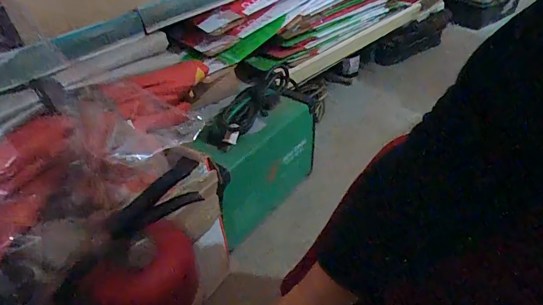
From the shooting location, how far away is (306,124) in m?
0.912

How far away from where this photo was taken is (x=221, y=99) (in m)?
0.955

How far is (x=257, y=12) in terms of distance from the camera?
2.924 ft

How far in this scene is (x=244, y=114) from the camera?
30.57 inches

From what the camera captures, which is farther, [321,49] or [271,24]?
[321,49]

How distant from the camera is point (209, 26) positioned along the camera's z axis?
33.26 inches

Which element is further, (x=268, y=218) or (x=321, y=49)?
(x=321, y=49)

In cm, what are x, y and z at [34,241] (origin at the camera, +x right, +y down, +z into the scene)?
(-31.0, 11.6, 48.2)

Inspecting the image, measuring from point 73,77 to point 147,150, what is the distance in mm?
190

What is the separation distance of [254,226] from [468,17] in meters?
1.356

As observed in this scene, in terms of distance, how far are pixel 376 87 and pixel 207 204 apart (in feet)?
3.280

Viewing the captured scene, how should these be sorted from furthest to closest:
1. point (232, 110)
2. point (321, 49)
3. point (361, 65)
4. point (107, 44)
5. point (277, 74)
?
point (361, 65)
point (321, 49)
point (277, 74)
point (232, 110)
point (107, 44)

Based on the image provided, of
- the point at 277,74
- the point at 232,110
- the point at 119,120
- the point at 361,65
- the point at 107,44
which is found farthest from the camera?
the point at 361,65

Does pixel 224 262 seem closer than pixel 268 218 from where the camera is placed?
Yes

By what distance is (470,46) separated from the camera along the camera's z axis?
65.54 inches

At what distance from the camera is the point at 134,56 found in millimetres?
687

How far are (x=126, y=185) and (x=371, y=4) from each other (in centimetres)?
94.5

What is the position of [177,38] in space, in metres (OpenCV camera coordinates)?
(-0.200, -0.244, 0.787)

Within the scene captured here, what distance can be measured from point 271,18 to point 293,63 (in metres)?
0.156

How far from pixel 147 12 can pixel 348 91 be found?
86.3cm

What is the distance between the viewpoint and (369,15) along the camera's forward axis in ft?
3.744

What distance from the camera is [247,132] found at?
2.536 feet

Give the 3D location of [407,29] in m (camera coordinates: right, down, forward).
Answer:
(0.505, -0.458, 1.366)
